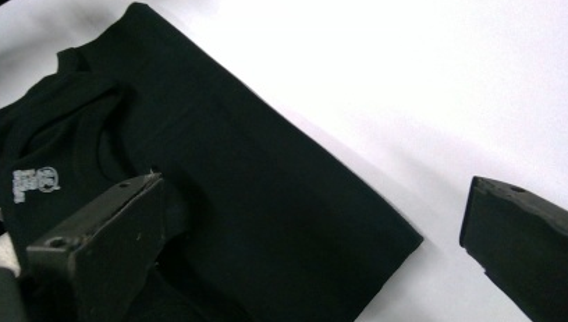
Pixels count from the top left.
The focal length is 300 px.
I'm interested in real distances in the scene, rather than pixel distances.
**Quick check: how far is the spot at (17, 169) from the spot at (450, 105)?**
30.0cm

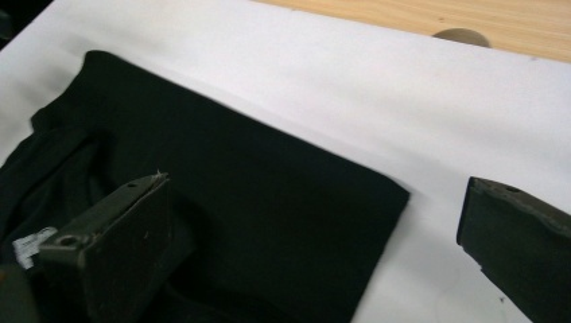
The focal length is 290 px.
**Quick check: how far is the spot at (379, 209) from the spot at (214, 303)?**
11.5cm

